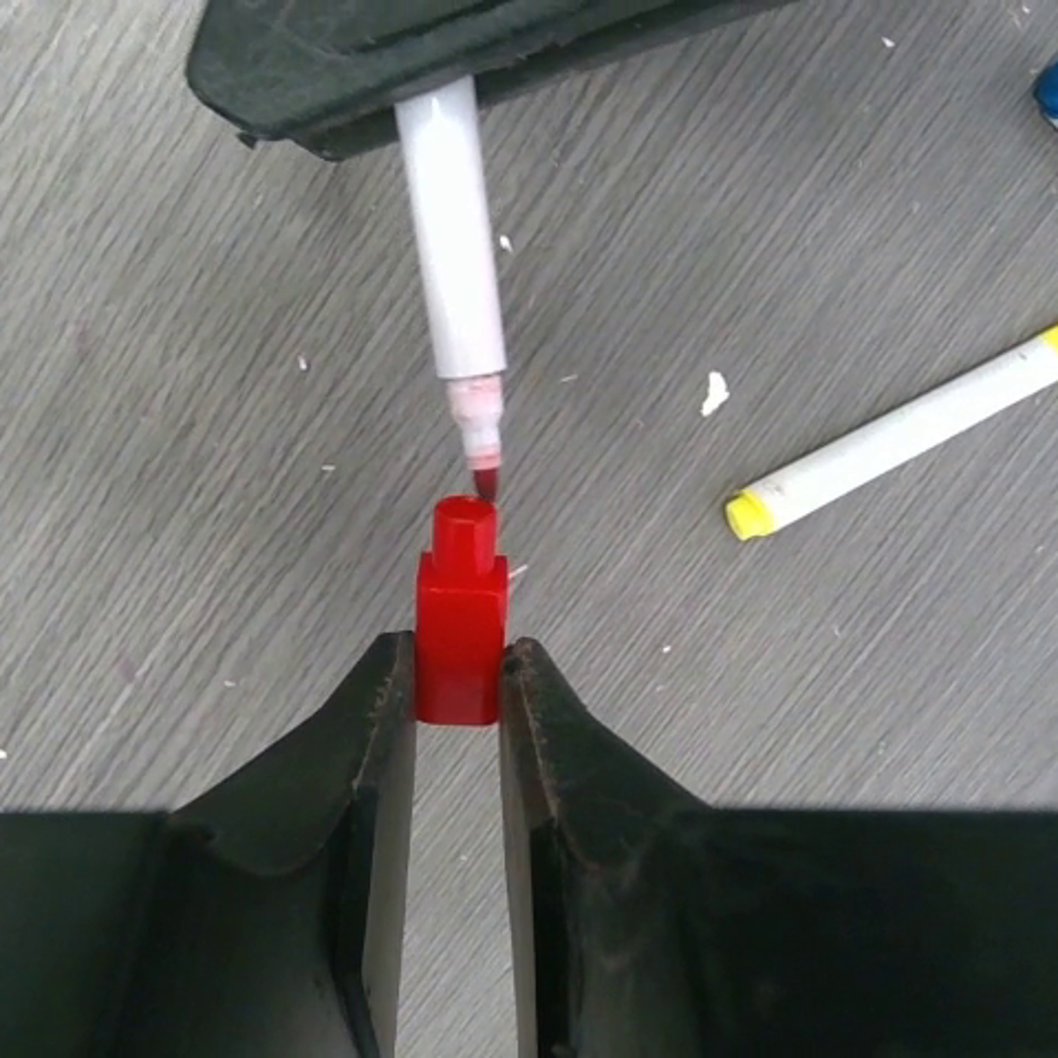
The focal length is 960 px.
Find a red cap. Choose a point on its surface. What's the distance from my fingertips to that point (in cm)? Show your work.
Where the fingertips would meet: at (451, 656), depth ≈ 14.9 cm
Red cap: at (459, 567), depth ≈ 13.3 cm
Ahead = object depth - fingertip depth = 13.3 - 14.9 = -1.6 cm
Right of the fingertips ≈ 0.1 cm
Down from the fingertips ≈ -1.4 cm
Distance = sqrt(ahead^2 + right^2 + down^2) = sqrt((-1.6)^2 + 0.1^2 + (-1.4)^2) = 2.1 cm
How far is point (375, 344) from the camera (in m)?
0.202
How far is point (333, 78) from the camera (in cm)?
10.5
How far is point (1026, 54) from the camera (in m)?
0.214
